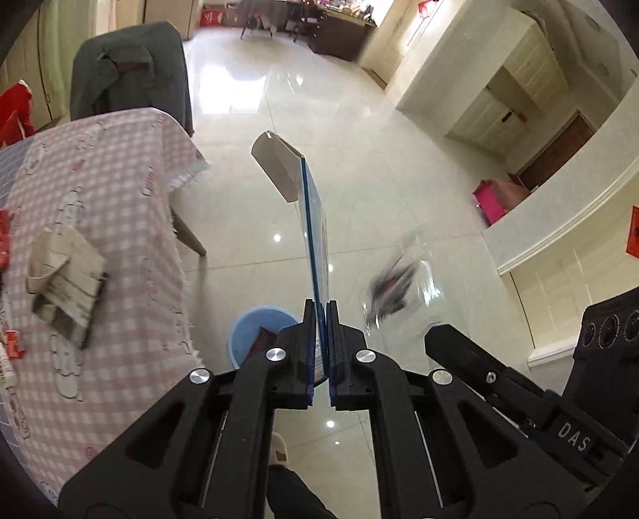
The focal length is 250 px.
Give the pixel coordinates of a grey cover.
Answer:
(132, 68)

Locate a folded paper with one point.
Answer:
[64, 280]

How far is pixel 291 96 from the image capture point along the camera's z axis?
1838 mm

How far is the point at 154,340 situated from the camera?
21.0cm

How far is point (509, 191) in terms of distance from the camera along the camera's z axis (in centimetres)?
169.4

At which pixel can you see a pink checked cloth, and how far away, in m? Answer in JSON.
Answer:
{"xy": [120, 208], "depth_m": 0.242}

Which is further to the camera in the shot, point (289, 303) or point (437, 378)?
point (289, 303)

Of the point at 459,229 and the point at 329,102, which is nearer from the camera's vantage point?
the point at 459,229

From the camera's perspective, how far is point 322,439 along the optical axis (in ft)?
2.494

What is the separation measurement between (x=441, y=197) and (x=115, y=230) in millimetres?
2034

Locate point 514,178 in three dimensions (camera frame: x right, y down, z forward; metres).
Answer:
(3.285, -1.167, 3.112)

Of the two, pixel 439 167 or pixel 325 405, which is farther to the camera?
pixel 439 167

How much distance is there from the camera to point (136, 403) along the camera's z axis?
0.156 meters

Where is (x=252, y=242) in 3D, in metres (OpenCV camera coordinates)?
(-0.307, -0.022, 1.084)

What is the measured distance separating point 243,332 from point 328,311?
0.724 meters

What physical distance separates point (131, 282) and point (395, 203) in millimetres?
1538

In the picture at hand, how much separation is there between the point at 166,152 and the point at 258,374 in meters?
0.549

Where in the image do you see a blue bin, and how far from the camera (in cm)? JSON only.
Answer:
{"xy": [248, 331], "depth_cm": 77.6}

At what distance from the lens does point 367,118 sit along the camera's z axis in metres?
2.051

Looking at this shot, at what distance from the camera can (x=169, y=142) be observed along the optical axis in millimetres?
418

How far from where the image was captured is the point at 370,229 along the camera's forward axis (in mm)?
1358
